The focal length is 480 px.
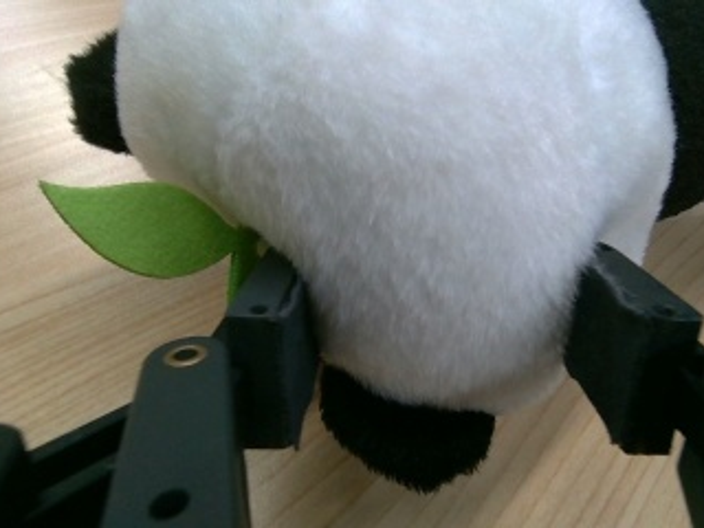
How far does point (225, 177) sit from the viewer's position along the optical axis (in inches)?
3.43

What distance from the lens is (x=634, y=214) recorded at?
90mm

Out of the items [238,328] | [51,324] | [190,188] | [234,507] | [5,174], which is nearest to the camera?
[234,507]

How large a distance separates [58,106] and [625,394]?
0.229m

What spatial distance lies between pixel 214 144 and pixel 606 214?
7.2 cm

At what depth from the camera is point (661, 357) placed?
0.210ft

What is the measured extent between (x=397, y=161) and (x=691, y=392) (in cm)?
5.3

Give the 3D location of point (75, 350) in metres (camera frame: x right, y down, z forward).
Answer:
(-0.077, 0.024, 0.139)

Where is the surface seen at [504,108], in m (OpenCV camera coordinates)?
(0.025, -0.025, 0.075)

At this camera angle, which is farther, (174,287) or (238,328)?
(174,287)

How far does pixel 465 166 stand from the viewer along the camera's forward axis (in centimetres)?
7.3

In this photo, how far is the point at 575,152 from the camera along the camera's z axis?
3.38 inches

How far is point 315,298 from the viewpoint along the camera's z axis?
8.5 centimetres

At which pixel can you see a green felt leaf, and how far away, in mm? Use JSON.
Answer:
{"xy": [141, 225], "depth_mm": 104}

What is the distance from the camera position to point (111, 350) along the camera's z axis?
0.140 metres

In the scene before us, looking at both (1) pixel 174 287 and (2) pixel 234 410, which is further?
(1) pixel 174 287

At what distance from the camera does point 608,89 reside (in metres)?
0.088

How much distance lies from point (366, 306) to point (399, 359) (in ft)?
0.039
